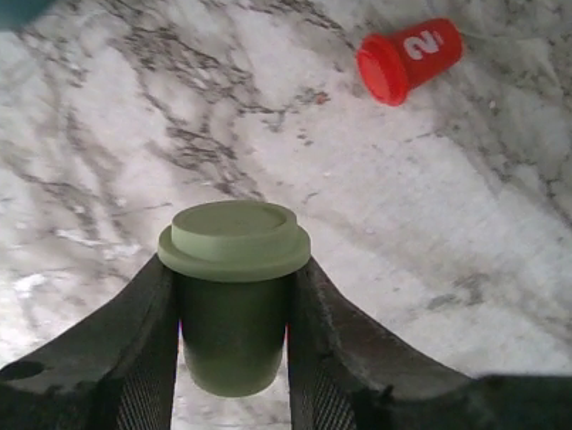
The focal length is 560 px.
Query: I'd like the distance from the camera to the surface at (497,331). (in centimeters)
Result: 29.7 centimeters, roughly.
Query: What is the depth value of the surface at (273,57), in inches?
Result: 11.4 inches.
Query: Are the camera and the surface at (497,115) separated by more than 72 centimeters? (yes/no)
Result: no
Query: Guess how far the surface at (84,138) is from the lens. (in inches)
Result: It's 11.5 inches away.
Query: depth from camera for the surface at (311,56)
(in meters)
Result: The camera is 0.290 meters from the surface at (311,56).
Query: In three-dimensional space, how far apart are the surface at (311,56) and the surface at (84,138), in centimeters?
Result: Somewhere around 12.9 centimeters.
